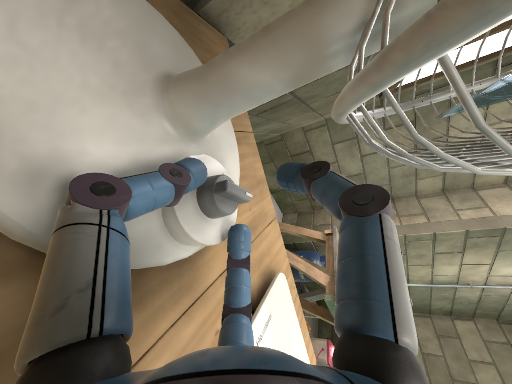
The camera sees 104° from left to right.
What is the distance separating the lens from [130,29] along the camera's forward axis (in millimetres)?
126

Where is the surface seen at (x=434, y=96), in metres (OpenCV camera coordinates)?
(0.151, -0.081, 0.168)

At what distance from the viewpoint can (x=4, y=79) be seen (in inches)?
3.12

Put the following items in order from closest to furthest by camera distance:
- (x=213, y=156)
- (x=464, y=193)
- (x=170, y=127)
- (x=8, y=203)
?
(x=8, y=203) → (x=170, y=127) → (x=213, y=156) → (x=464, y=193)

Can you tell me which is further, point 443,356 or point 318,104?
point 443,356

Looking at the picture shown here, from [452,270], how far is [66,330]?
2.73 meters

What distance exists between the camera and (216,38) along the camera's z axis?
0.914 feet

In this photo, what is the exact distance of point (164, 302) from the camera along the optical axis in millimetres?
142

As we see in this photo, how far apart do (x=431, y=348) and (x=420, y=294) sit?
2.199ft

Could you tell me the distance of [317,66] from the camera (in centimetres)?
9.5

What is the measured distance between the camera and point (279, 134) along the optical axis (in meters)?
1.83

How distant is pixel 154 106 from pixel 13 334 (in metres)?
0.12

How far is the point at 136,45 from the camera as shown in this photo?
0.404 feet

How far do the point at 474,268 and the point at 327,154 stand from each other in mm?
1661

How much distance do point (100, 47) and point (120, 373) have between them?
14.3cm

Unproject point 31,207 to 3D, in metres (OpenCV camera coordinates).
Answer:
(-0.093, 0.006, 0.083)

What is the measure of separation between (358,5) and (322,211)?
2.39 m

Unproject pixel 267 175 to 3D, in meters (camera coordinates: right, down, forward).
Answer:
(0.128, -0.183, 2.215)

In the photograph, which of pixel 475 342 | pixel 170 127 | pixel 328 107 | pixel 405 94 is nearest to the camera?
pixel 170 127

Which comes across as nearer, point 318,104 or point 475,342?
point 318,104

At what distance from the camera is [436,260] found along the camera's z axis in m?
1.84

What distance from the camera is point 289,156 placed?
78.12 inches
